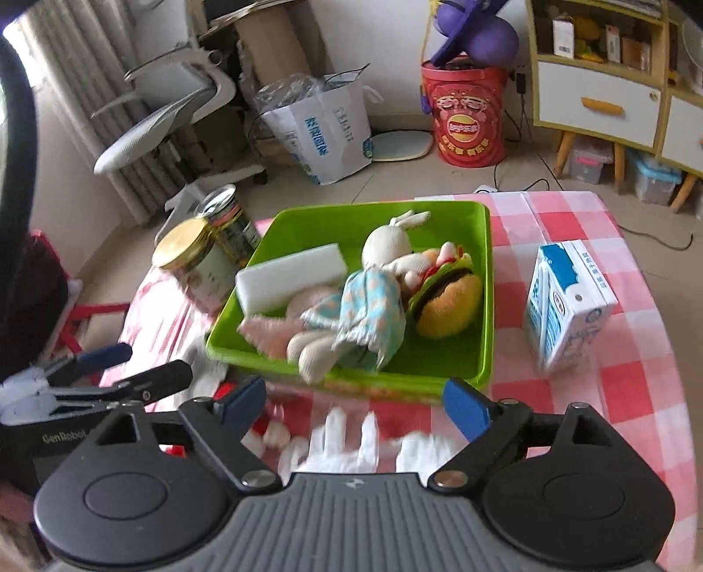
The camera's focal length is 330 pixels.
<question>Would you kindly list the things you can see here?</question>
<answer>I can see a green bin, soft toys, a white block, cans, a carton, a checked tablecloth, a gripper, an office chair, a bag, a red bucket and a cabinet.</answer>
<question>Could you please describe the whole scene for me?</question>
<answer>A green bin holding soft toys and a white block sits on a table covered with a red and white checked cloth, with cans and a blue and white carton beside it. Black gripper jaws with blue tips reach in from the bottom of the view. Behind the table are an office chair, a white bag, a red bucket and a wooden cabinet with white drawers.</answer>
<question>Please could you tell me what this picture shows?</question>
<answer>It shows a black gripper in front of a green bin of plush toys on a checked tablecloth in an indoor room.</answer>
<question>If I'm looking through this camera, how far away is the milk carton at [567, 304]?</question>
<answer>7.1 inches</answer>
